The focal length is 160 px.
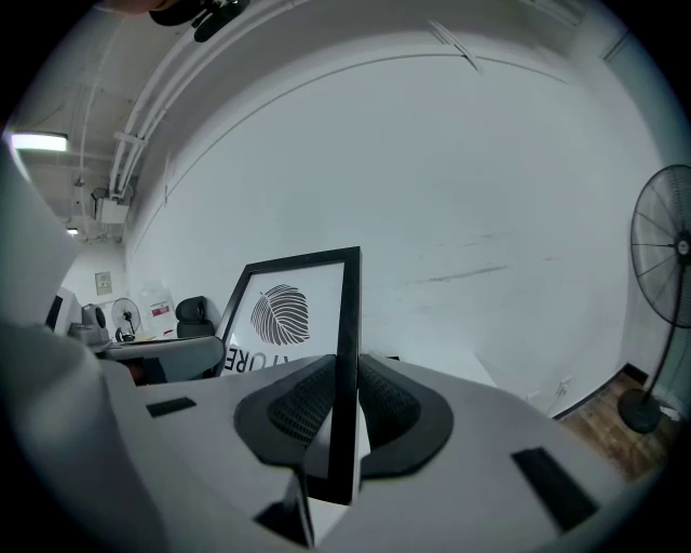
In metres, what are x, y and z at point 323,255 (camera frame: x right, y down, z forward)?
(-0.023, -0.019, 0.156)

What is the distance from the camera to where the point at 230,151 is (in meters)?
0.72

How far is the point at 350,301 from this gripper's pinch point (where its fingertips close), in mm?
40

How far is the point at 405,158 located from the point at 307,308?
63.0 cm

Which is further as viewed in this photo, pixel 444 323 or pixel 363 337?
pixel 363 337

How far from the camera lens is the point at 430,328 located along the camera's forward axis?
54.0 cm

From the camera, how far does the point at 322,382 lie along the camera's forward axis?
0.281ft

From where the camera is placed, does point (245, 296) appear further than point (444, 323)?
No

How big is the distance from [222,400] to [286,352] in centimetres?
7.9

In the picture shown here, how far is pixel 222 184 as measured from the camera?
755mm

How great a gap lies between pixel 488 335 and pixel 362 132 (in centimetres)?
92.9

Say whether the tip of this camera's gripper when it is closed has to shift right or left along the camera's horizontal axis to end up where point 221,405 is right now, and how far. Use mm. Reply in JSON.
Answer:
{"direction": "left", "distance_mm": 42}

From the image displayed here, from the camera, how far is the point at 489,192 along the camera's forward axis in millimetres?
432

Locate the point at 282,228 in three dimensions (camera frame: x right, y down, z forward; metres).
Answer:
(-0.280, -0.199, 0.663)

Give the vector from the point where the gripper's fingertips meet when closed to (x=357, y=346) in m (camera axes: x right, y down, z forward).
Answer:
(0.015, -0.001, 0.006)

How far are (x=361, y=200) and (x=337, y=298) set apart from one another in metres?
0.52

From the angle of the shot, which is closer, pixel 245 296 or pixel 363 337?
pixel 245 296

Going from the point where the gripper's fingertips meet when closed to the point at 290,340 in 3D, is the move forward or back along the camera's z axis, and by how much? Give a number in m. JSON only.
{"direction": "forward", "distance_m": 0.021}

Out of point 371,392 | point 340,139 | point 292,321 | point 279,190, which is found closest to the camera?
point 371,392

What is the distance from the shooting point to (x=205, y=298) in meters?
0.89

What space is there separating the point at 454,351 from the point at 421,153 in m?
0.74

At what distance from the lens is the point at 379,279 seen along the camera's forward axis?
22.58 inches

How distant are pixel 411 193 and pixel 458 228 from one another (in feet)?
0.65

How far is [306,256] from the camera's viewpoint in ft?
0.52

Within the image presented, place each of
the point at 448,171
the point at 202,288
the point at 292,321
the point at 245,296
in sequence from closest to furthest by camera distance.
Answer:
the point at 292,321 < the point at 245,296 < the point at 448,171 < the point at 202,288

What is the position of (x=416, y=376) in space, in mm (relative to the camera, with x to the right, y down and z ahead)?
(36, 53, 74)

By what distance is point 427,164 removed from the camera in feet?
1.59
